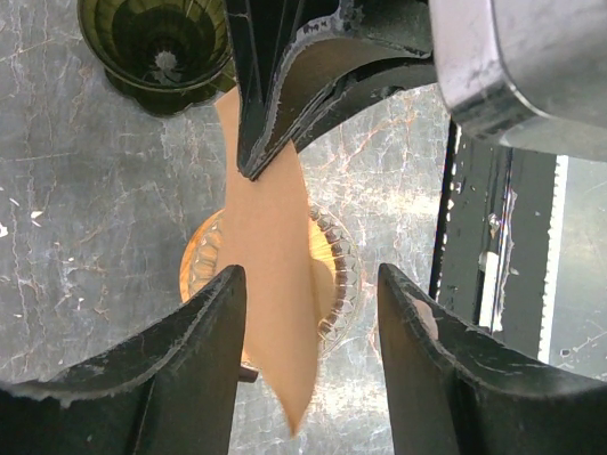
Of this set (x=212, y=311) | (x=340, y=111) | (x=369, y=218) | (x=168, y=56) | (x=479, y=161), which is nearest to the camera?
(x=212, y=311)

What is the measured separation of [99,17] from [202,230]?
0.162 m

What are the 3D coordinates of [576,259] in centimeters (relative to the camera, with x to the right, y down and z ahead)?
(27.4, 3.2, 48.6)

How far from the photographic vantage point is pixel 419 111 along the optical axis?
18.01 inches

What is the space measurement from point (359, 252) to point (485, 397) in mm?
381

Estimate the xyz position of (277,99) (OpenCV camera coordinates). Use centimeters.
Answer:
(-0.8, -3.8, 14.5)

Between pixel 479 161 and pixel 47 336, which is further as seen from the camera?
pixel 479 161

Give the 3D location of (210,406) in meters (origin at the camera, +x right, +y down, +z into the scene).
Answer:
(-0.018, 0.035, 0.098)

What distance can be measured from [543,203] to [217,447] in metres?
0.459

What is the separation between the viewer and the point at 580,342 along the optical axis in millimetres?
480

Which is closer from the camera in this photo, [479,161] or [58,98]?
[58,98]

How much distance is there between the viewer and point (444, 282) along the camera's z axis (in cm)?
45.2

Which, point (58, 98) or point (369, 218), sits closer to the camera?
point (58, 98)

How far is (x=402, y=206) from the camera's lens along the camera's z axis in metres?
0.447

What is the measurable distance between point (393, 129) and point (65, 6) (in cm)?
29.0

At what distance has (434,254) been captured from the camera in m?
0.454

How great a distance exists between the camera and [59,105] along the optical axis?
1.255ft

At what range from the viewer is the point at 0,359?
0.363 metres

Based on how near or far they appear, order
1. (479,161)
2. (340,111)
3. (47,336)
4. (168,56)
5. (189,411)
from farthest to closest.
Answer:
(479,161)
(168,56)
(47,336)
(340,111)
(189,411)

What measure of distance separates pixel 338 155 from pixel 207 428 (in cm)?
35.7

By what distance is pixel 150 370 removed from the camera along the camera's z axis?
7.6 centimetres

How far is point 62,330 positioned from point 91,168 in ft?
0.408

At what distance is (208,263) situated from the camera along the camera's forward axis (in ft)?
0.995
